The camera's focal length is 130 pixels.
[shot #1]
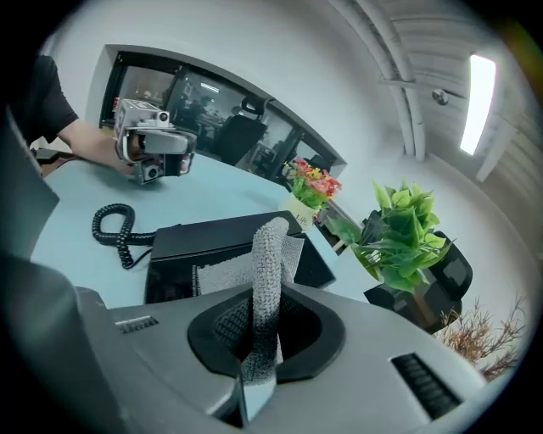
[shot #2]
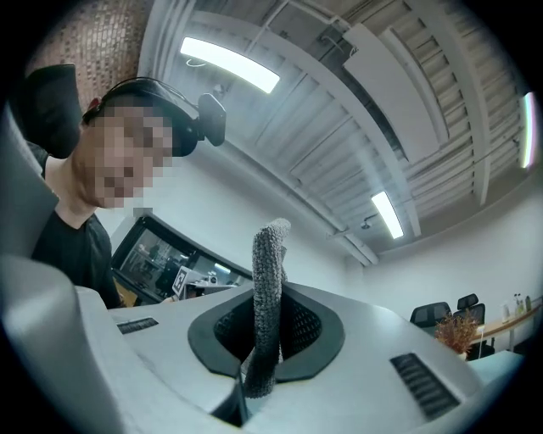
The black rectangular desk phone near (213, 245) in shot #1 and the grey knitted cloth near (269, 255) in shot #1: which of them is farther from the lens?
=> The black rectangular desk phone.
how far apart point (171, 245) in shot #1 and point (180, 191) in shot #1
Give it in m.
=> Roughly 0.199 metres.
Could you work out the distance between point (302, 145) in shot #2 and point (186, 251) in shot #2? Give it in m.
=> Roughly 2.580 metres.
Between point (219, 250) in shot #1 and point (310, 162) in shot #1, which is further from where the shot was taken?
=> Point (310, 162) in shot #1.
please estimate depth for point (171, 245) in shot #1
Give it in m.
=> Roughly 0.131 metres.
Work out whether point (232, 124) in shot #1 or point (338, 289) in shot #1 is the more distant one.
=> Point (232, 124) in shot #1.
